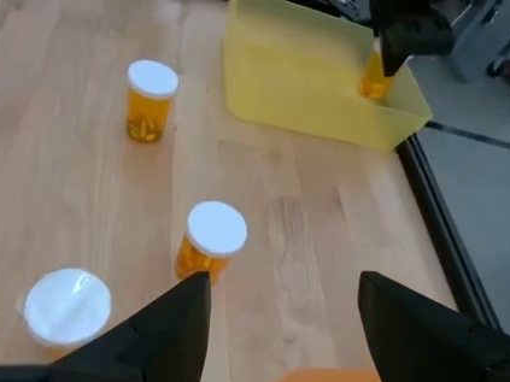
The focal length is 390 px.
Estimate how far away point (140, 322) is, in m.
0.07
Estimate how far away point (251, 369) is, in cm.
29.7
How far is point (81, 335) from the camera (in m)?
0.21
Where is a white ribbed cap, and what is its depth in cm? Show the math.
Position in the image: (66, 311)
Opposite edges: (66, 269), (66, 345)
Apparent size = 345 - 269 = 76 px
Physical size ≈ 4.4 cm
Distance from the camera = focal length × physical size / apparent size = 390 × 4.4 / 76 = 22.6 cm
